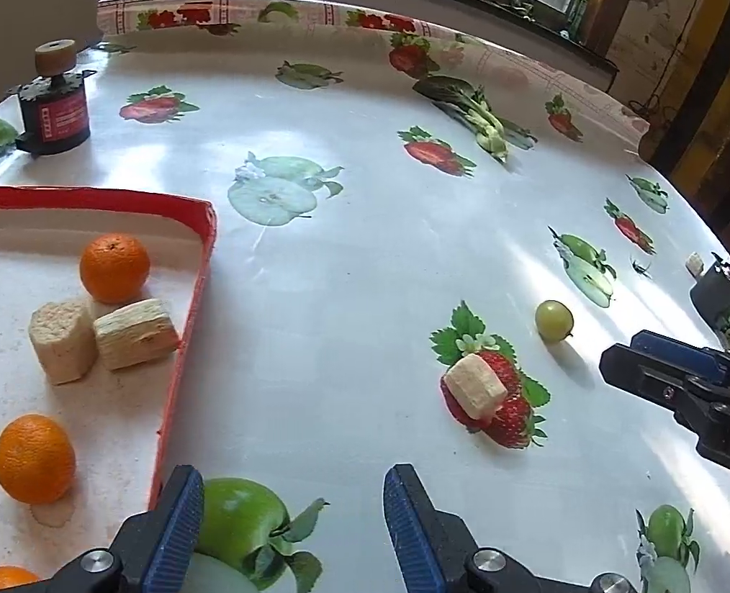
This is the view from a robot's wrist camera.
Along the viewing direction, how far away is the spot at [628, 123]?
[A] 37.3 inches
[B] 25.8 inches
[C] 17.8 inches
B
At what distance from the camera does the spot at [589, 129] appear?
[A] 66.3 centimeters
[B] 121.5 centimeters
A
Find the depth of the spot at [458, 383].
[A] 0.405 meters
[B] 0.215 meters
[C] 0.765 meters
B
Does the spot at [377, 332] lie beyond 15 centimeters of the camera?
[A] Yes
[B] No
A
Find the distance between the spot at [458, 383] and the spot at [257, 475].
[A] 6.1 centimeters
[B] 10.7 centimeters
B
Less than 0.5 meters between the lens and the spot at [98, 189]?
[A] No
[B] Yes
B
